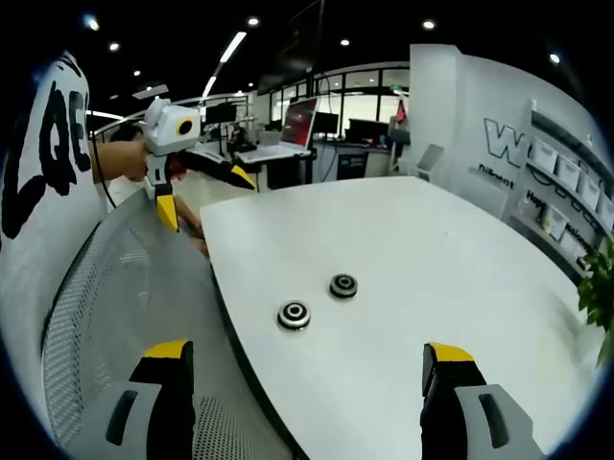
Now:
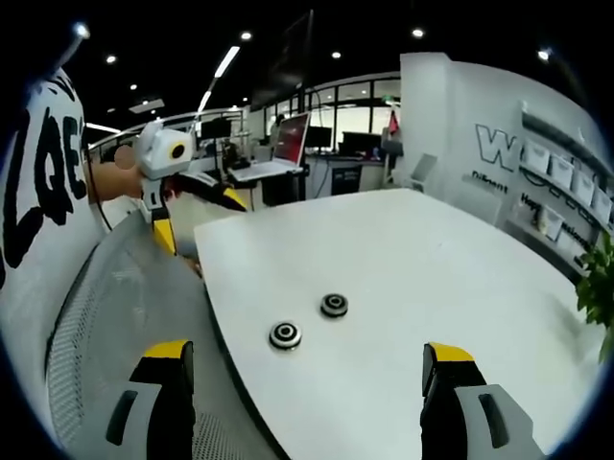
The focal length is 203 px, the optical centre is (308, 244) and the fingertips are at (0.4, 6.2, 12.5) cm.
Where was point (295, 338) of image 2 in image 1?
[304, 319]
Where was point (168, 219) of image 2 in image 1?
[171, 195]
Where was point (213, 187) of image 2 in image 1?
[221, 164]
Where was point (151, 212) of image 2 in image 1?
[154, 187]
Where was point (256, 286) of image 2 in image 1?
[264, 265]
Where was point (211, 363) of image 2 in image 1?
[216, 343]
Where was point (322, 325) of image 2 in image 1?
[332, 306]
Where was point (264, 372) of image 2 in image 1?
[272, 353]
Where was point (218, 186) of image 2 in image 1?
[225, 163]
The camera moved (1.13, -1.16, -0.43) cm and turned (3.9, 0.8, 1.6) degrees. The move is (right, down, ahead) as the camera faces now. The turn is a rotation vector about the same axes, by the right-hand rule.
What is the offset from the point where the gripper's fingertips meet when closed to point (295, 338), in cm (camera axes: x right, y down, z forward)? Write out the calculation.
Same point in image 1: (304, 319)
Lens distortion: small
With the camera's turn undone = (304, 319) rotated by (-3.9, -0.8, -1.6) degrees = (303, 335)
Shift in x = 303 - 295 = 8 px, too small to triangulate
Estimated depth ≈ 24.4 cm
Right of the camera ≈ -1.8 cm
Down from the camera ≈ 12.3 cm
Offset = (right, down, depth) - fingertips = (-1.8, 12.3, 24.4) - (0.4, 6.2, 12.5) = (-2.2, 6.1, 11.9) cm
Is that point where the fingertips would close? no
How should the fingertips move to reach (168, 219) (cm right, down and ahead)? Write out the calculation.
Same point in image 1: (171, 195)
Lens distortion: too large to triangulate
Estimated depth ≈ 23.8 cm
Right of the camera ≈ -20.0 cm
Down from the camera ≈ -3.5 cm
Offset = (right, down, depth) - fingertips = (-20.0, -3.5, 23.8) - (0.4, 6.2, 12.5) = (-20.4, -9.7, 11.3) cm
Is that point where the fingertips would close? no
